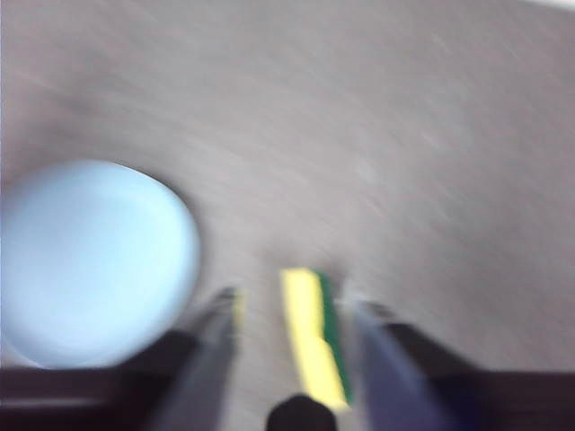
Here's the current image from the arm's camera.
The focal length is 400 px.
Question: Can you tell me whether the sponge or the surface at (359,351) is closer to the camera?
Answer: the surface at (359,351)

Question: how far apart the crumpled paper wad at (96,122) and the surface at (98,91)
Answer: can't see any crumpled paper wad

Question: what is distance of the surface at (440,75) to the camera
Answer: ~50.2cm

